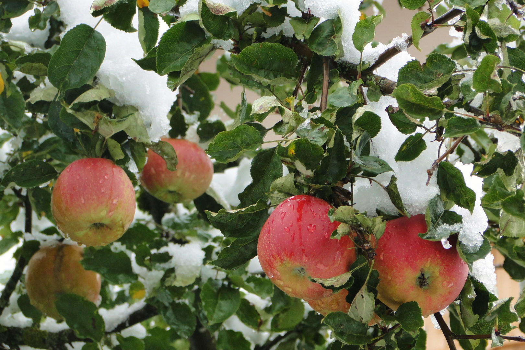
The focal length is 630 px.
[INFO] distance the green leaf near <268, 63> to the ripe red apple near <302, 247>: 151 mm.
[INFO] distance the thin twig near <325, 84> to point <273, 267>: 149 mm.
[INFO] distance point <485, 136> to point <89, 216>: 444 mm.
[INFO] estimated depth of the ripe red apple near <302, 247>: 444 mm.
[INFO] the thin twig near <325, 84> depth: 494 mm.
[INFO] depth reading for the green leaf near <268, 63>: 498 mm.
